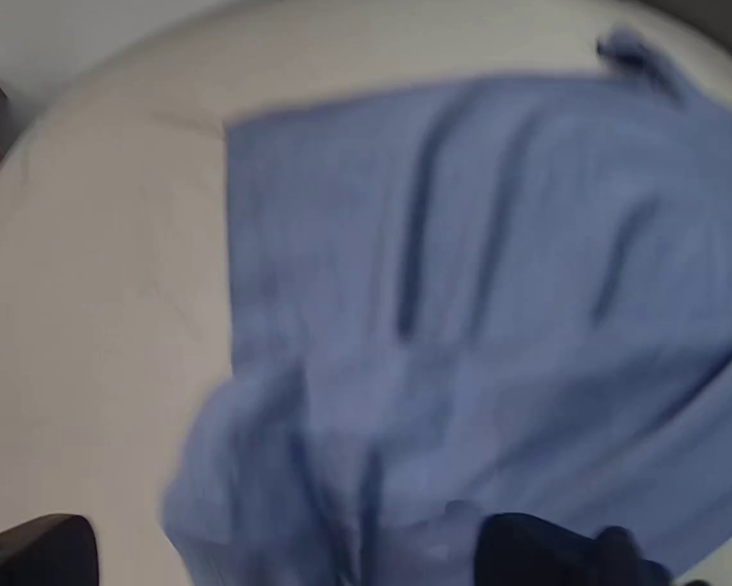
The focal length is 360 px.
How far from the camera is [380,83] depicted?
0.320 m

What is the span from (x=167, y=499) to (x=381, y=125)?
285 millimetres

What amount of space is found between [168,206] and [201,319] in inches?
4.81

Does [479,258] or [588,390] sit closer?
[588,390]

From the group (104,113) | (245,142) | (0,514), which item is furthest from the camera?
(104,113)

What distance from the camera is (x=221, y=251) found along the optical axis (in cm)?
21.4

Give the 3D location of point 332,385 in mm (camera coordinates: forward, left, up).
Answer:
(154, 14, -40)

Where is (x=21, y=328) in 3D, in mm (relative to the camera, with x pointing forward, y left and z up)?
(202, 276, -19)

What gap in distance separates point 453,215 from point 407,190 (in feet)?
0.111

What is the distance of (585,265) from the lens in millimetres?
178

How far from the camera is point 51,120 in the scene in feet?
1.881

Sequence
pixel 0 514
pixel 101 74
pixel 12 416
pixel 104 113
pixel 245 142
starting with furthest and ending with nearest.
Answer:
pixel 101 74 > pixel 104 113 > pixel 245 142 > pixel 12 416 > pixel 0 514

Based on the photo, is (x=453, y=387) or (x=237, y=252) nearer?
(x=453, y=387)

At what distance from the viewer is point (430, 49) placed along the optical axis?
0.368 m

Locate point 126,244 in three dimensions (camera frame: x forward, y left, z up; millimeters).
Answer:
(234, 177, 43)

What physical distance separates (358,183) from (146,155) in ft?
0.783

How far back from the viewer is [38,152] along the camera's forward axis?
1.478 feet

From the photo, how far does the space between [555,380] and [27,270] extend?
0.420 m

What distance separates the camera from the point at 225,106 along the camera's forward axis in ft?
1.117

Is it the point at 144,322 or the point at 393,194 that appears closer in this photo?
the point at 144,322

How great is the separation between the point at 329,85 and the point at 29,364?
0.363 meters

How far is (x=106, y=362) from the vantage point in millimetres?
176

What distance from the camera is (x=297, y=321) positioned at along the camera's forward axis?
0.588 feet
